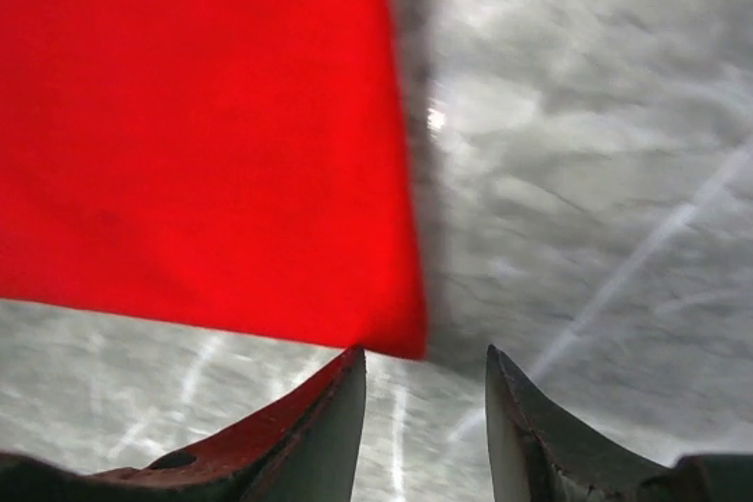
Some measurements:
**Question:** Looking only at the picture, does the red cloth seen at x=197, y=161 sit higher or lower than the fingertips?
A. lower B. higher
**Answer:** B.

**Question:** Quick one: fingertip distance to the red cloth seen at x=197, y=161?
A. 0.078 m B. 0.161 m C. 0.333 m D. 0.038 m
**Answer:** A.

